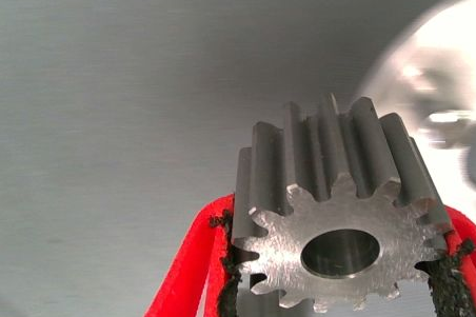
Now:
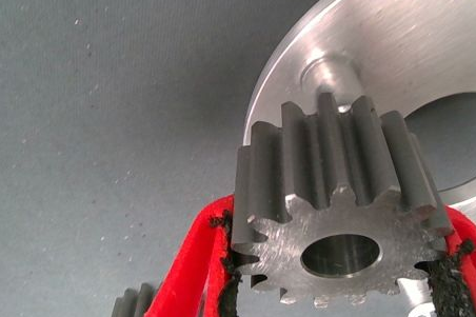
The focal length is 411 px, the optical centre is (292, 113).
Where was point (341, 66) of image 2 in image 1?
[440, 77]
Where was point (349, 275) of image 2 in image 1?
moved
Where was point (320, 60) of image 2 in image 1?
[421, 73]
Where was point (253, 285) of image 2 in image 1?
on the gripper
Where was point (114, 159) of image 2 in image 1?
hidden
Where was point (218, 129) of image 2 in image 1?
hidden
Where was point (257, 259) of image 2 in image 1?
on the gripper
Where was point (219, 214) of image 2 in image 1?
on the gripper
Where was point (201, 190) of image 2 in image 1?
hidden
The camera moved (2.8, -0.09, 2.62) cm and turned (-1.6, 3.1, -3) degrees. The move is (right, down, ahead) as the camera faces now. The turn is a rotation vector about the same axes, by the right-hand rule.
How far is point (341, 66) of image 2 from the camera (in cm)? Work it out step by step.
Same point in image 1: (440, 77)
Lens distortion: small
Corrected for the turn = (440, 77) rotated by (1.6, -3.1, 3) degrees = (418, 73)
Shift in x = 418 - 341 = 77 px
Pixels from centre = 418 - 292 = 126 px
Depth = (focal length * move right - pixels from centre * move ahead) / shift = (411 * 2.8 - 126 * 2.62) / 77 = (1150.8 - 330.12) / 77 = 820.68 / 77 = 10.7 cm
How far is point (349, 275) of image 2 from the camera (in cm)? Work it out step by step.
Same point in image 1: it moved, so can't triangulate
Depth ≈ 8.3 cm
